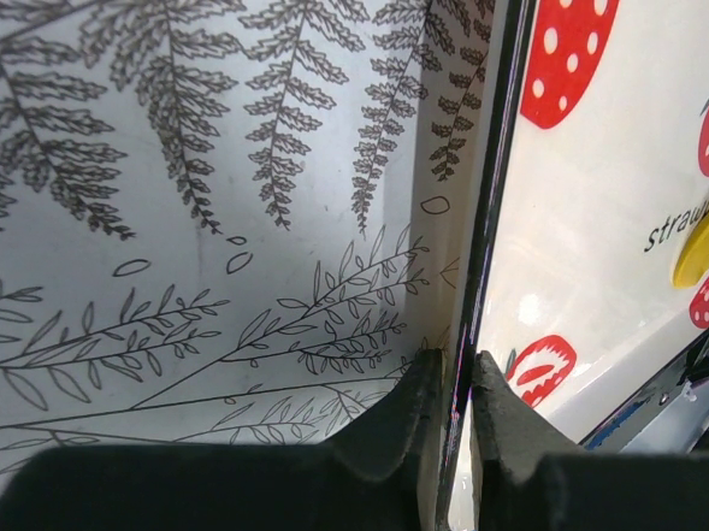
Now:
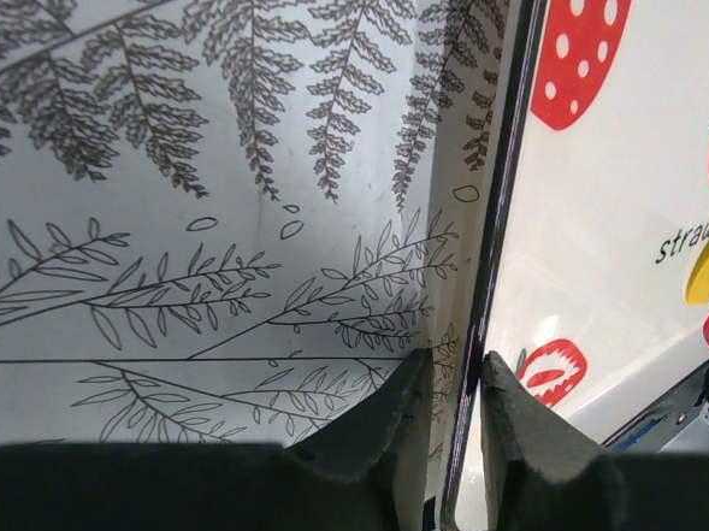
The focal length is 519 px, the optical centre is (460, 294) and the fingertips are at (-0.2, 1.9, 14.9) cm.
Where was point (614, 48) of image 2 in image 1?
[604, 39]
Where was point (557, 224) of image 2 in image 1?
[546, 224]
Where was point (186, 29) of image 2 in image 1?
[85, 50]
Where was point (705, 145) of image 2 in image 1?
[695, 130]
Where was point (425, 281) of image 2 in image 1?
[395, 299]
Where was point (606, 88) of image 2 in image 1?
[595, 81]
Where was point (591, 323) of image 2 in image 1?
[580, 316]
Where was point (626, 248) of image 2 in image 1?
[615, 241]
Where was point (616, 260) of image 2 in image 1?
[605, 254]
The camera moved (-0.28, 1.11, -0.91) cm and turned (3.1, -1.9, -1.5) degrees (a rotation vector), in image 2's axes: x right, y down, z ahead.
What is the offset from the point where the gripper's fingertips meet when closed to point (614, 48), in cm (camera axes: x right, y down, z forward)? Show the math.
Same point in image 1: (604, 39)
Lens distortion: small
Without the rotation = (604, 39) rotated by (-3.1, 1.9, 1.5) degrees = (625, 75)
Parallax in y = 75 - 48 = 27 px
Pixels from centre = 75 - 294 = -219 px
Depth = (focal length * move down - pixels from centre * move ahead) / parallax = (519 * 1.11 - (-219) * (-0.91)) / 27 = (576.09 - 199.29) / 27 = 376.8 / 27 = 14.0 cm
Right of the camera = (x - centre x) * depth / focal length = (614 - 460) * 14.0 / 519 = 4.2 cm
Down from the camera = (y - centre y) * depth / focal length = (48 - 294) * 14.0 / 519 = -6.6 cm
Offset = (right, down, depth) - fingertips = (4.2, -6.6, 14.0) - (-0.2, 1.9, 14.9) = (4.4, -8.5, -0.9) cm
Is that point where the fingertips would close? no
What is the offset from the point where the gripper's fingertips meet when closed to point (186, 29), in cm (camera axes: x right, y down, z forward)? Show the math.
Same point in image 1: (85, 50)
Lens distortion: small
Without the rotation = (85, 50) rotated by (-3.1, 1.9, 1.5) degrees = (125, 79)
Parallax in x = 125 - 186 = -61 px
Pixels from centre = 125 - 460 = -335 px
Depth = (focal length * move right - pixels from centre * move ahead) / parallax = (519 * (-0.28) - (-335) * (-0.91)) / (-61) = (-145.32 - 304.85) / (-61) = -450.17 / (-61) = 7.4 cm
Right of the camera = (x - centre x) * depth / focal length = (186 - 460) * 7.4 / 519 = -3.9 cm
Down from the camera = (y - centre y) * depth / focal length = (29 - 294) * 7.4 / 519 = -3.8 cm
Offset = (right, down, depth) - fingertips = (-3.9, -3.8, 7.4) - (-0.2, 1.9, 14.9) = (-3.7, -5.7, -7.5) cm
Is that point where the fingertips would close? no
